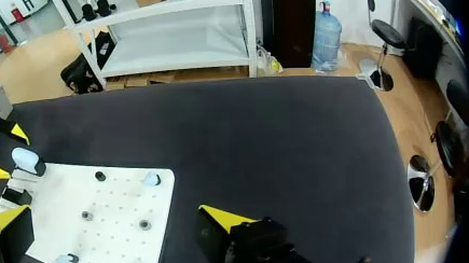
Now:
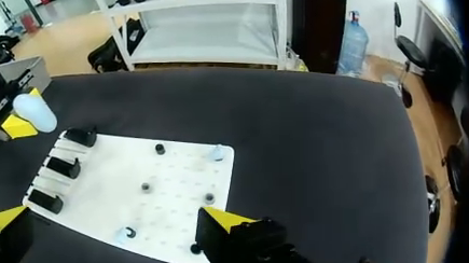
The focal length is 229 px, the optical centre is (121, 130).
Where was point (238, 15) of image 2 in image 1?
[206, 19]
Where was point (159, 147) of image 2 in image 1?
[98, 174]
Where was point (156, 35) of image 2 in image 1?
[126, 46]
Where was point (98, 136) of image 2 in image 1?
[47, 165]
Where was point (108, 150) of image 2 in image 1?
[55, 178]
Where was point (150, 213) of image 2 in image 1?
[91, 240]
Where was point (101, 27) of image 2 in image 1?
[73, 42]
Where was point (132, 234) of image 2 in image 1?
[74, 260]
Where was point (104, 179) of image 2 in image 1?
[51, 207]
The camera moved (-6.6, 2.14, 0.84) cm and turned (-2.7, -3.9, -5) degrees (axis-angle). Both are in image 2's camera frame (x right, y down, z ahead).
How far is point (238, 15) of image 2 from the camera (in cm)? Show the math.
Same point in image 1: (206, 19)
Lens distortion: too large to triangulate
Estimated depth ≈ 144.8 cm
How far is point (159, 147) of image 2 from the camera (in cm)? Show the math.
Same point in image 1: (98, 174)
Lens distortion: small
Corrected for the turn = (98, 174) rotated by (2.7, 3.9, 5) degrees = (111, 161)
Disparity in x = 111 - 159 = -48 px
Pixels from centre = 111 - 121 = -10 px
Depth = (focal length × move right - pixels from centre × move ahead) / disparity = (229 × (-6.6) - (-10) × 0.84) / (-48) = (-1511.4 - (-8.4)) / (-48) = -1503 / (-48) = 31.3 cm
